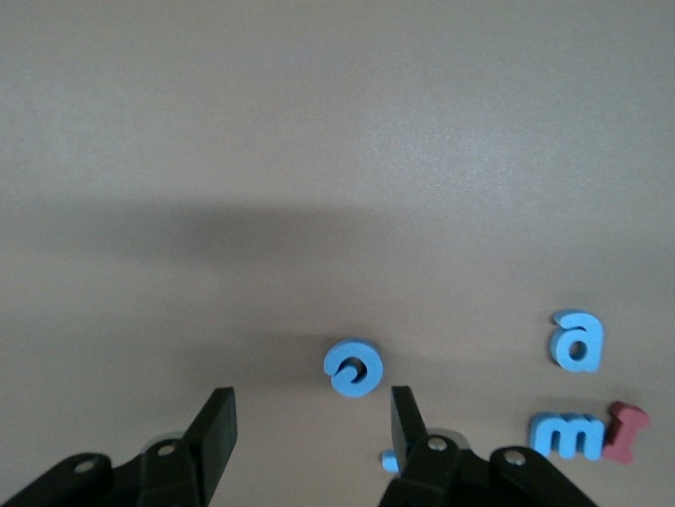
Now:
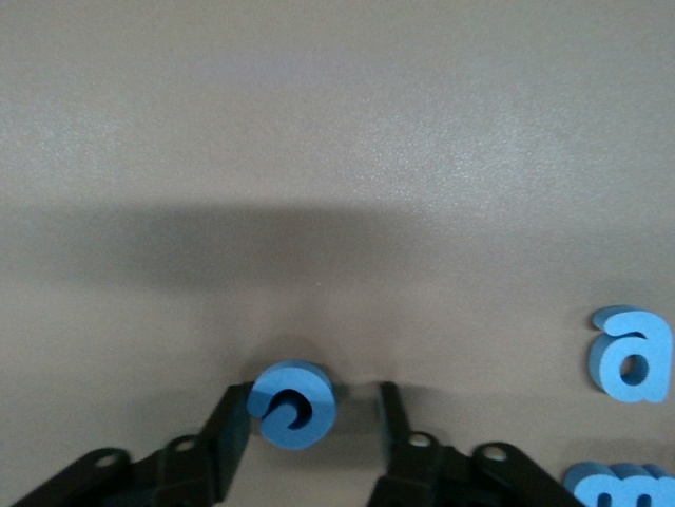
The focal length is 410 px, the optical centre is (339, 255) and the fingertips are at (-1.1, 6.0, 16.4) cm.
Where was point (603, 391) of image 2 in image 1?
[558, 364]
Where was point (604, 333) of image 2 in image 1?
[560, 326]
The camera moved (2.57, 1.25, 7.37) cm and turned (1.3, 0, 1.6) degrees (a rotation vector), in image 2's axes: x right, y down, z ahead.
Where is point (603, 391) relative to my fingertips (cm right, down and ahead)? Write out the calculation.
Same point in image 1: (558, 364)
Lens distortion: small
Without the rotation = (558, 364) rotated by (-1.3, 0, -1.6) degrees = (562, 368)
Shift in x = 562 - 603 = -41 px
Pixels from centre = 562 - 339 = 223 px
Depth = (focal length × move right - pixels from centre × move ahead) / shift = (410 × 2.57 - 223 × 7.37) / (-41) = (1053.7 - 1643.51) / (-41) = -589.81 / (-41) = 14.4 cm
Right of the camera = (x - centre x) × depth / focal length = (603 - 339) × 14.4 / 410 = 9.3 cm
Down from the camera = (y - centre y) × depth / focal length = (391 - 255) × 14.4 / 410 = 4.8 cm
Offset = (right, down, depth) - fingertips = (9.3, 4.8, 14.4) - (-1.1, 6.0, 16.4) = (10.4, -1.2, -2.0) cm
Is that point where the fingertips would close? no
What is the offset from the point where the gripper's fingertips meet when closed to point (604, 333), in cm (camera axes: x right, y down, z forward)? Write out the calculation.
Same point in image 1: (560, 326)
Lens distortion: small
Without the rotation = (560, 326) rotated by (-1.3, 0, -1.6) degrees = (563, 329)
Shift in x = 563 - 604 = -41 px
Pixels from centre = 563 - 339 = 224 px
Depth = (focal length × move right - pixels from centre × move ahead) / shift = (410 × 2.57 - 224 × 7.37) / (-41) = (1053.7 - 1650.88) / (-41) = -597.18 / (-41) = 14.6 cm
Right of the camera ≈ 9.6 cm
Down from the camera ≈ 2.8 cm
Offset = (right, down, depth) - fingertips = (9.6, 2.8, 14.6) - (-1.1, 6.0, 16.4) = (10.7, -3.2, -1.8) cm
Is that point where the fingertips would close? no
